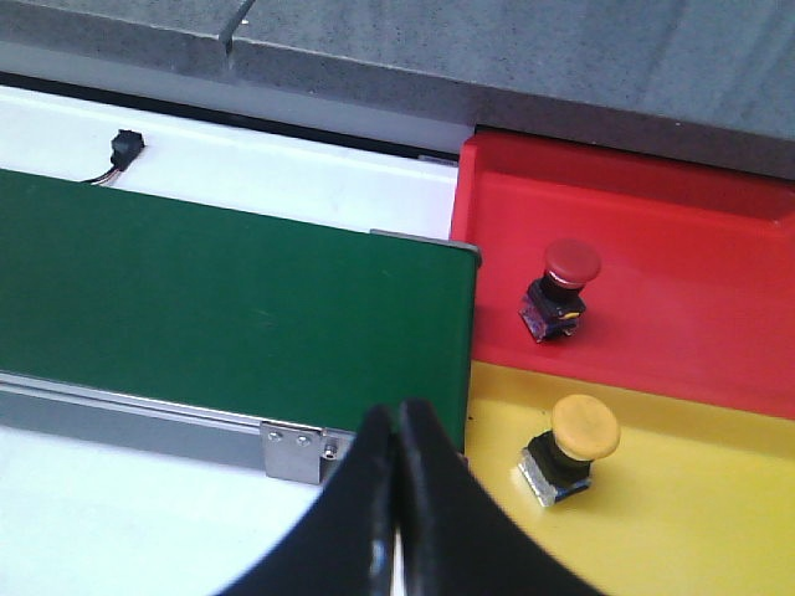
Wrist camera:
- Along the approach axis only, how far from the fingertips to the yellow button? Tell me briefly.
- Estimated 189 mm.
- The distance from the gripper fingertips to the yellow tray located at column 686, row 512 is what? Reply in plain English.
- Around 346 mm to the yellow tray located at column 686, row 512.
- Please estimate the fingertips' distance from the red tray located at column 688, row 319. Answer in a sentence.
- That's about 439 mm.
